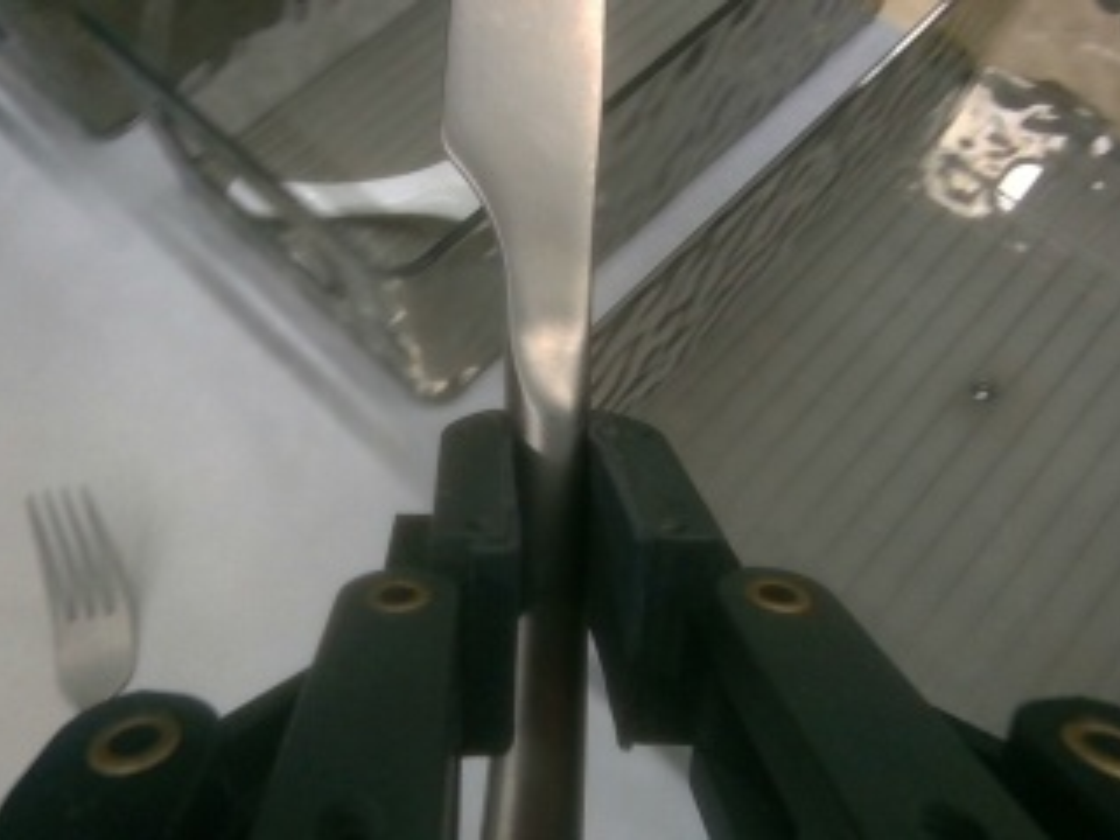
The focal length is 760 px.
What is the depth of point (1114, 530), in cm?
21.8
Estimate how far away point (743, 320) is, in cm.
25.1
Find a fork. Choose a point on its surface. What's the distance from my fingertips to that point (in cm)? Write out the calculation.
Where the fingertips would meet: pixel (538, 478), depth ~ 11.2 cm
Fork: pixel (89, 596), depth ~ 23.1 cm
Ahead = object depth - fingertip depth = 23.1 - 11.2 = 11.9 cm
Right of the fingertips ~ -12.7 cm
Down from the fingertips ~ 4.5 cm
Total distance = sqrt(ahead**2 + right**2 + down**2) = sqrt(11.9**2 + (-12.7)**2 + 4.5**2) = 18.0 cm
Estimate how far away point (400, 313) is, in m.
0.197
